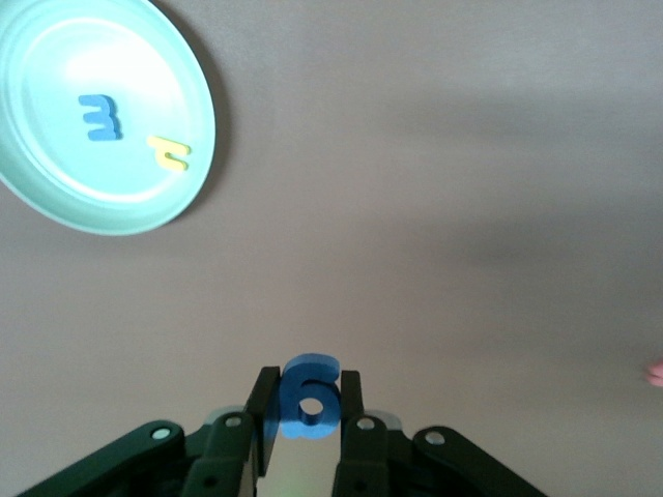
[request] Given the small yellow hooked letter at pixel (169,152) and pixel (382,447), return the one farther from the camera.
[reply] The small yellow hooked letter at pixel (169,152).
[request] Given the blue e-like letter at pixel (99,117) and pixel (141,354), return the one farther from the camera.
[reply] Pixel (141,354).
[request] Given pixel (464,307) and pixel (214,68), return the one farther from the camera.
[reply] Pixel (464,307).
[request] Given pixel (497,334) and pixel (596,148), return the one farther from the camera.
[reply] Pixel (497,334).
